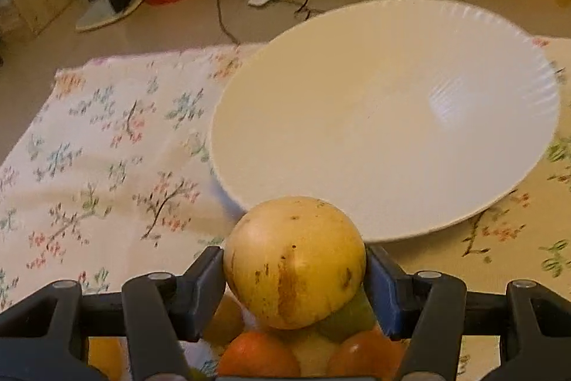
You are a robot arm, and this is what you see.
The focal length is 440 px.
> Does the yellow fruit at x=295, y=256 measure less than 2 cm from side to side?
nope
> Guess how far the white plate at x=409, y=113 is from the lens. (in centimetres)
about 28.1 cm
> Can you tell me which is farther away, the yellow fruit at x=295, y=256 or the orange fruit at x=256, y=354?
the orange fruit
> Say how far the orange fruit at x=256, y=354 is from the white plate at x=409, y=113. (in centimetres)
about 18.1 cm
